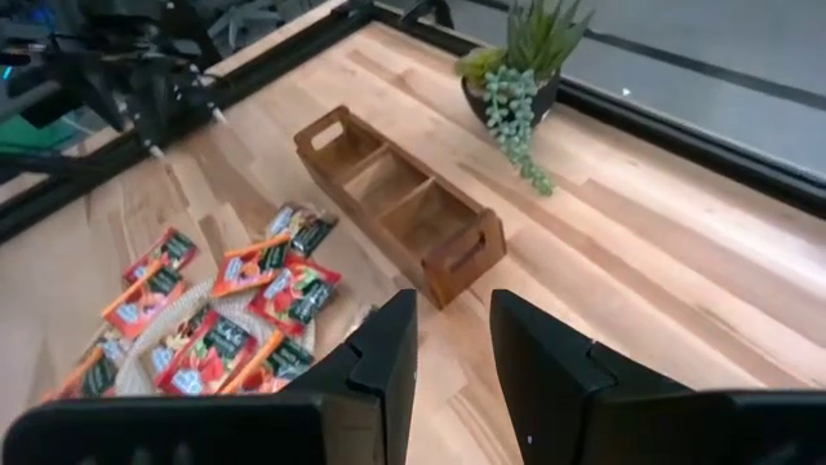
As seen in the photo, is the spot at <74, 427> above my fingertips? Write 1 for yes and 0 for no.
0
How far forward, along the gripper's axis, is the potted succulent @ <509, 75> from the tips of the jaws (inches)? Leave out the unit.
12.8
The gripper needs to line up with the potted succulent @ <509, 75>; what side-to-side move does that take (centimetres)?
right 7.2
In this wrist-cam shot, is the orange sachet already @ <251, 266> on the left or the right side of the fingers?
left
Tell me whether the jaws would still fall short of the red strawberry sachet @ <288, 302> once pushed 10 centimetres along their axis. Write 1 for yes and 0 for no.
1
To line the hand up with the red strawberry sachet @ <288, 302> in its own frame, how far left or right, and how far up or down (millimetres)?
left 130, then down 135
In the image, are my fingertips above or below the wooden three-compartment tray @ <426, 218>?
below
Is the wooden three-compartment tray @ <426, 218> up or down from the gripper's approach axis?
down
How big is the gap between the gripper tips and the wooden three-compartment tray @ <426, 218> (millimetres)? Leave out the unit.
286
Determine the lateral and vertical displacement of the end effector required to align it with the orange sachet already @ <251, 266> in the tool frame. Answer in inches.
left 7.1, then down 4.8
